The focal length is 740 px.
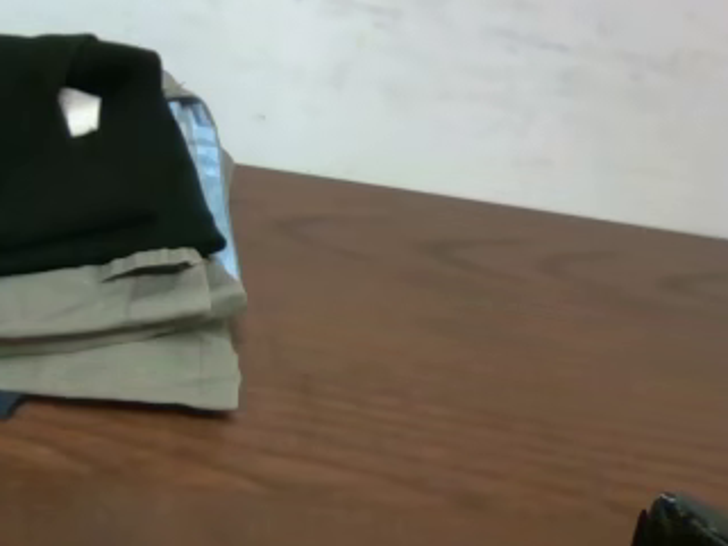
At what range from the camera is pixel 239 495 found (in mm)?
310

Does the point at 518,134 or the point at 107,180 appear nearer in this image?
the point at 107,180

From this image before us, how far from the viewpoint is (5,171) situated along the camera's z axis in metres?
0.33

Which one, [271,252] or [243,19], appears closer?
[271,252]

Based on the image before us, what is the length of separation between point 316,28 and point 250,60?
0.184 feet

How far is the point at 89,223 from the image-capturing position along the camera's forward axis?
327 mm

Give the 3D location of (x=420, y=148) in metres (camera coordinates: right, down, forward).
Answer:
(0.046, -0.104, 0.625)

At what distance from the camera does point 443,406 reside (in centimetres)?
39.8

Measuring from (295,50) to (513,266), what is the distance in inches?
9.22

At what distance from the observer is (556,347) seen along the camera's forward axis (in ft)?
1.56

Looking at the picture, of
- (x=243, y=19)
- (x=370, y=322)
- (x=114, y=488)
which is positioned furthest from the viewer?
(x=243, y=19)

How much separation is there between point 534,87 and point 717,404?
28.3cm

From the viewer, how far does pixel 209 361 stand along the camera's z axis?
1.127ft

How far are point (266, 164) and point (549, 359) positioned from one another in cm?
28.6

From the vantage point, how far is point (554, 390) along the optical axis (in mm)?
435

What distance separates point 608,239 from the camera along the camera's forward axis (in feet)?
2.13

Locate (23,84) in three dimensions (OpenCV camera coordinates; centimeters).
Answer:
(-17.5, -9.7, 36.3)

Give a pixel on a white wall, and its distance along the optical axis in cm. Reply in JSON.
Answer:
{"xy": [511, 23], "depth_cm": 58.1}
